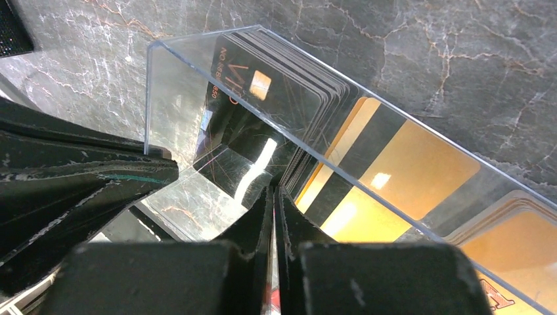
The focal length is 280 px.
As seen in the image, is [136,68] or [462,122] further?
[136,68]

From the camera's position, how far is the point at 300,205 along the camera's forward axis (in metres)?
0.175

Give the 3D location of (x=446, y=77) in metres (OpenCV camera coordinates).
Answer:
(0.067, -0.032, 0.111)

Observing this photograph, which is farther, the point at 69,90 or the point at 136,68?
the point at 69,90

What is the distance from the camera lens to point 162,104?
12.1 cm

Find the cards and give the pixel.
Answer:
(401,174)

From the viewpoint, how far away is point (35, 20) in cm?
24.7

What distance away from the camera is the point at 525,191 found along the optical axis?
0.377 ft

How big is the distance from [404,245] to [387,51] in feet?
0.343

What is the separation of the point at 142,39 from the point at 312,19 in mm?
125

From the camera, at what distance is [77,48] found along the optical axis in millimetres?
234

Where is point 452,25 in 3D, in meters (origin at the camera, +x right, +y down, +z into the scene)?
(0.064, -0.049, 0.102)

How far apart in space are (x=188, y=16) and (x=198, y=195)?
0.141 meters

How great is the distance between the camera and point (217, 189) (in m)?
0.224

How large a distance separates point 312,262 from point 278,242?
48 millimetres

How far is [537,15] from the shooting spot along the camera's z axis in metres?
0.090

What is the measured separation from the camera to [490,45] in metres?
0.099

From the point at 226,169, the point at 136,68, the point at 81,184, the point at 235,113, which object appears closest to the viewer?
the point at 81,184
